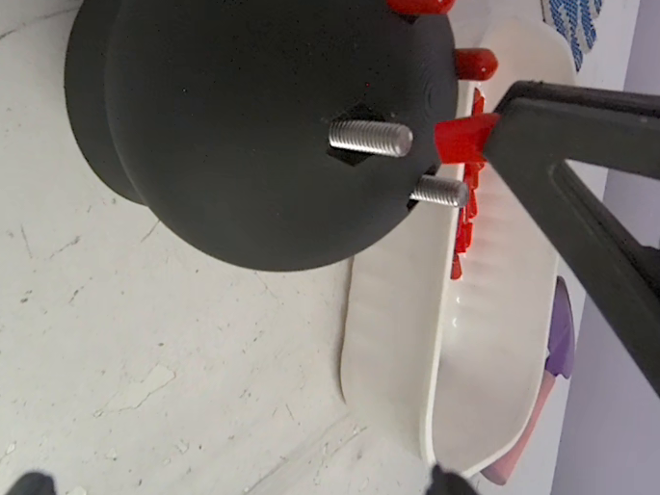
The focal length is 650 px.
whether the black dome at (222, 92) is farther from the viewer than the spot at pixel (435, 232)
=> no
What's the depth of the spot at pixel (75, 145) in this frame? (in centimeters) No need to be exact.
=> The depth is 23 cm.
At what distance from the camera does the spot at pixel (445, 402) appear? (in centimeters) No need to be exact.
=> Somewhere near 46 cm.
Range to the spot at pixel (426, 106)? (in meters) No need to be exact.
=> I'd say 0.19 m.
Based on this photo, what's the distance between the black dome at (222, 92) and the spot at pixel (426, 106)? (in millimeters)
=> roughly 60 mm
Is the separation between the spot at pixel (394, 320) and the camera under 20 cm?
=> no
